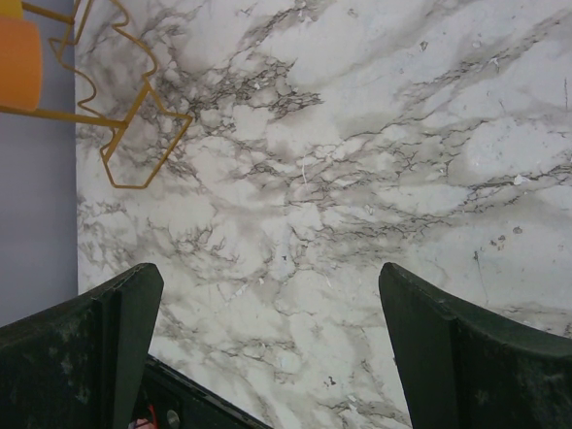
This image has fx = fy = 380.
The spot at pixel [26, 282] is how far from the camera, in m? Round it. 0.72 m
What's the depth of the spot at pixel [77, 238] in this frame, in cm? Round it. 78 cm
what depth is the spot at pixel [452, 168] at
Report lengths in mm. 310 mm
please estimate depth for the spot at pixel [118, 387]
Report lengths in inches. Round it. 4 in
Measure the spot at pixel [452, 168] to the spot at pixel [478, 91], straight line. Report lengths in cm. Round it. 6 cm
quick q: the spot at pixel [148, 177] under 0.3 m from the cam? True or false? false
